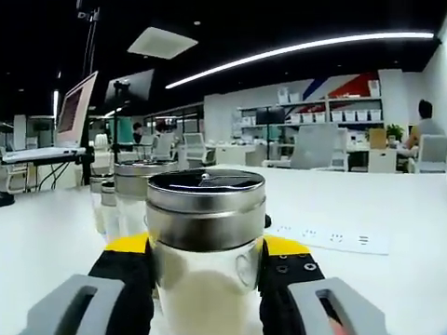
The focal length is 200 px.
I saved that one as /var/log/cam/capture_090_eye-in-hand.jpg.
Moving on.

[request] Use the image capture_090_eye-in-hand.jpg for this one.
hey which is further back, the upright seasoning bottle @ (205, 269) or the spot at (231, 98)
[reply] spot at (231, 98)
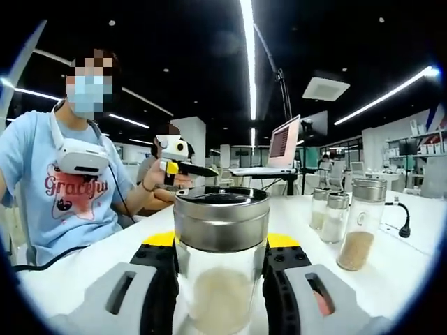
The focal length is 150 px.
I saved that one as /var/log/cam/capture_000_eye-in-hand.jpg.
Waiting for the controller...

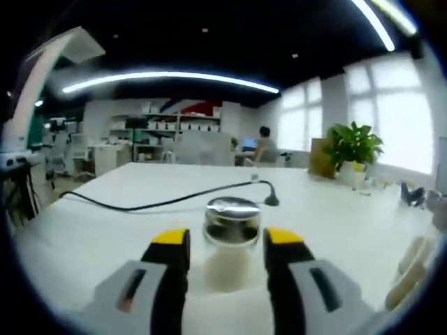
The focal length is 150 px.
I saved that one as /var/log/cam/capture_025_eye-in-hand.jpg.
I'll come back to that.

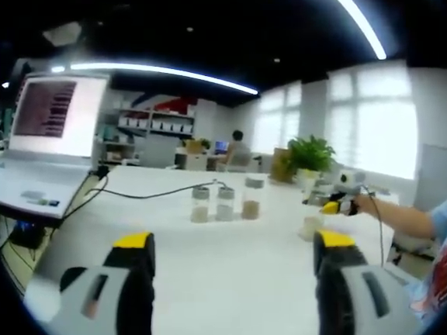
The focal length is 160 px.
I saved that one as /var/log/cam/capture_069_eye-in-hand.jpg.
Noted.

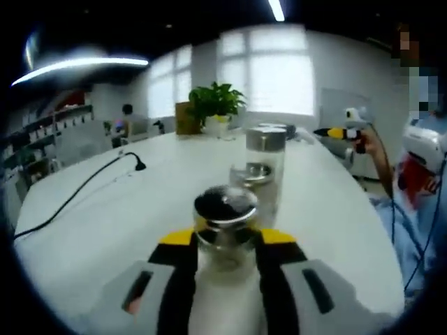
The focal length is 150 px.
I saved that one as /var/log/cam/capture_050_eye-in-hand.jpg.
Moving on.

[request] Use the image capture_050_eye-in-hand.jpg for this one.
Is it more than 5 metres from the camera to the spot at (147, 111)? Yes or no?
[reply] No.
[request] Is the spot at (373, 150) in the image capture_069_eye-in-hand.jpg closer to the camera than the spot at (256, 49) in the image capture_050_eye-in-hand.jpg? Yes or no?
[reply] Yes.
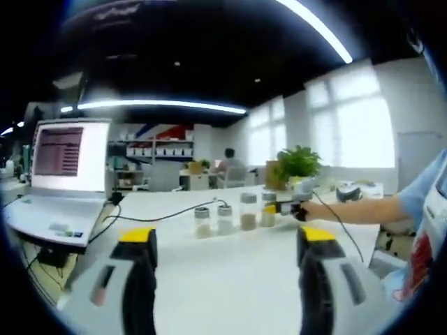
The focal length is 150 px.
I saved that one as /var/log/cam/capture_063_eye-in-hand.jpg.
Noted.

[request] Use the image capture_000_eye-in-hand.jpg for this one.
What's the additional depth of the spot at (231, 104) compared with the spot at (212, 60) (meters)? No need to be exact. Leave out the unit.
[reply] 1.9
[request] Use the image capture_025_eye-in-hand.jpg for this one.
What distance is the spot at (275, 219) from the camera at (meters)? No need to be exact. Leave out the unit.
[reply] 0.3
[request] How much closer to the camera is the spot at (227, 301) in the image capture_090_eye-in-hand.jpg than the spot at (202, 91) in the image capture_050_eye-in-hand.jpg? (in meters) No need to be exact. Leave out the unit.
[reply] 0.8
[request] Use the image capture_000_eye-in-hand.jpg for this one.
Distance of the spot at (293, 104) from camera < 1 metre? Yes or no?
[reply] No.
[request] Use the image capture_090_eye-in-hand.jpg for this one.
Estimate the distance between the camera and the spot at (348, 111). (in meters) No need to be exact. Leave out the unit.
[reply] 3.8
